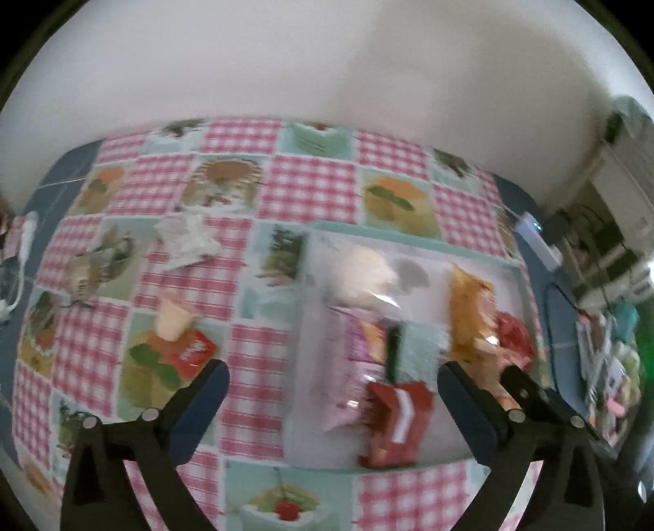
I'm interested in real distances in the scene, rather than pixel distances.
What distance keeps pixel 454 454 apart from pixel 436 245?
0.236m

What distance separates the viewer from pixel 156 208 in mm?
267

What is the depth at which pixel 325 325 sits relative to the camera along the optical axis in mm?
209

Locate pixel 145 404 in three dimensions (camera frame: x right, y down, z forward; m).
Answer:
(-0.177, 0.111, 0.172)

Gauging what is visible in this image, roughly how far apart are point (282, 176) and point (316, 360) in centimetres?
24.6

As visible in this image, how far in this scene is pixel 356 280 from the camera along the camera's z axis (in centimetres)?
22.1

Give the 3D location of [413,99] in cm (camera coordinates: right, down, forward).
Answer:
(14.3, -33.0, 33.4)

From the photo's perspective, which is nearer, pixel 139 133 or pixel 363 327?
pixel 363 327

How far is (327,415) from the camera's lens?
168mm

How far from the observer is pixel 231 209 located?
11.05 inches

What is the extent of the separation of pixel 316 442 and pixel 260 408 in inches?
2.26

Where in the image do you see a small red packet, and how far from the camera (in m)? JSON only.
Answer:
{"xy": [397, 425], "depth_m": 0.169}

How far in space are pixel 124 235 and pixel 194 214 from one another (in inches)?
4.56

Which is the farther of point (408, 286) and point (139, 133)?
point (139, 133)

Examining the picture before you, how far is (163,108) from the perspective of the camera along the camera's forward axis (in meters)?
0.320

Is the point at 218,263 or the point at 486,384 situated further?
the point at 218,263

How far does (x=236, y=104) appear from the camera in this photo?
345 mm

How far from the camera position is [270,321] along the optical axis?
233 millimetres
